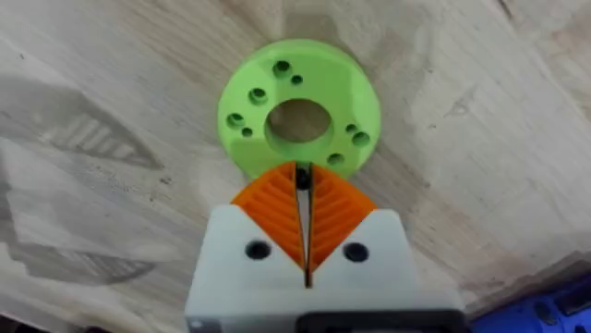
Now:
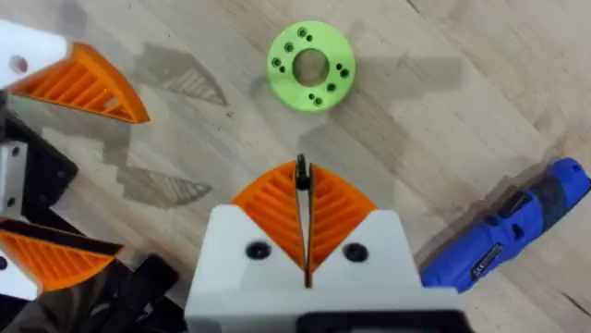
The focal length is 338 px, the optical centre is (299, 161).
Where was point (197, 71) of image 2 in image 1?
[94, 118]
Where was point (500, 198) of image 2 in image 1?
[557, 273]
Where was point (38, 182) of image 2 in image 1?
out of view
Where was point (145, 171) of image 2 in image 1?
[51, 249]
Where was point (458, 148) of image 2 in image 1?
[519, 221]
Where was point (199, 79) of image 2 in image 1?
[102, 129]
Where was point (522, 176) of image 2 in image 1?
out of view
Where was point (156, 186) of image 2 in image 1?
[74, 264]
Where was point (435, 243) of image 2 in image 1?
hidden
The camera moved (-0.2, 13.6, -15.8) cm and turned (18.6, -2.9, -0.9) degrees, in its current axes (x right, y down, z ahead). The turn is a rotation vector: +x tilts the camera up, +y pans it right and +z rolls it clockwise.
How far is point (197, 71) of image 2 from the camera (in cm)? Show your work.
Same point in image 1: (94, 118)
Lens distortion: small
Without the rotation = (94, 118) rotated by (-18.6, 2.9, 0.9) degrees = (115, 225)
Parallax in y = 225 − 71 = 154 px
Pixels from centre = 225 − 161 = 64 px
Depth = (focal length × move down − pixels from centre × move ahead) ÷ parallax = (338 × 13.6 − 64 × (-15.8)) ÷ 154 = (4596.8 − (-1011.2)) ÷ 154 = 5608 ÷ 154 = 36.4 cm
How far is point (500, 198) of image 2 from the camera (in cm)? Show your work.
Same point in image 1: (557, 273)
Lens distortion: small
Without the rotation = (557, 273) rotated by (-18.6, 2.9, 0.9) degrees = (637, 431)
Parallax in y = 431 − 198 = 233 px
Pixels from centre = 431 − 161 = 270 px
Depth = (focal length × move down − pixels from centre × move ahead) ÷ parallax = (338 × 13.6 − 270 × (-15.8)) ÷ 233 = (4596.8 − (-4266)) ÷ 233 = 8862.8 ÷ 233 = 38.0 cm
